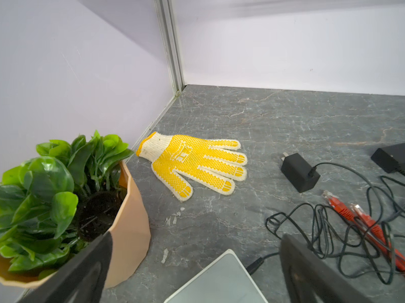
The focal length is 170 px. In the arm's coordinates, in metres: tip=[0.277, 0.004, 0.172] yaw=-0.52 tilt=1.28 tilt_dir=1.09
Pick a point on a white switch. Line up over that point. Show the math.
White switch: pixel (219, 284)
Where the gripper would land: (205, 298)
Offset right in the picture: about 0.018 m
Offset up in the picture: about 0.014 m
Picture right, in the arm's axes = (cos(yaw), sin(yaw)) = (cos(-0.52), sin(-0.52)) = (0.868, -0.497)
Picture up, in the arm's axes = (-sin(yaw), cos(yaw)) = (0.497, 0.868)
Move = offset right * picture right + offset up * picture up = 0.018 * (0.868, -0.497) + 0.014 * (0.497, 0.868) = (0.023, 0.003) m
New position = tip + move = (0.277, 0.004) + (0.023, 0.003) = (0.300, 0.007) m
Length of the move = sqrt(0.023^2 + 0.003^2) = 0.023 m
Lined up already (within 0.02 m)? 0.023 >= 0.02, so no
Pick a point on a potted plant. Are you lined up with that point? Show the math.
Potted plant: pixel (71, 204)
Where the gripper would land: (205, 298)
Offset right in the picture: about -0.099 m
Offset up in the picture: about 0.039 m
Picture right, in the arm's axes = (cos(yaw), sin(yaw)) = (cos(-0.52), sin(-0.52)) = (0.868, -0.497)
Picture up, in the arm's axes = (-sin(yaw), cos(yaw)) = (0.497, 0.868)
Move = offset right * picture right + offset up * picture up = -0.099 * (0.868, -0.497) + 0.039 * (0.497, 0.868) = (-0.067, 0.083) m
New position = tip + move = (0.277, 0.004) + (-0.067, 0.083) = (0.210, 0.087) m
Length of the move = sqrt((-0.067)^2 + 0.083^2) = 0.107 m
Lined up (within 0.02 m)? 0.107 >= 0.02, so no
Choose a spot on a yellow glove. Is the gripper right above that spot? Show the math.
Yellow glove: pixel (195, 165)
Where the gripper would land: (205, 298)
Offset right in the picture: about -0.007 m
Offset up in the picture: about 0.193 m
Picture right, in the arm's axes = (cos(yaw), sin(yaw)) = (cos(-0.52), sin(-0.52)) = (0.868, -0.497)
Picture up, in the arm's axes = (-sin(yaw), cos(yaw)) = (0.497, 0.868)
Move = offset right * picture right + offset up * picture up = -0.007 * (0.868, -0.497) + 0.193 * (0.497, 0.868) = (0.090, 0.171) m
New position = tip + move = (0.277, 0.004) + (0.090, 0.171) = (0.367, 0.175) m
Length of the move = sqrt(0.090^2 + 0.171^2) = 0.193 m
Lined up (within 0.02 m)? 0.193 >= 0.02, so no
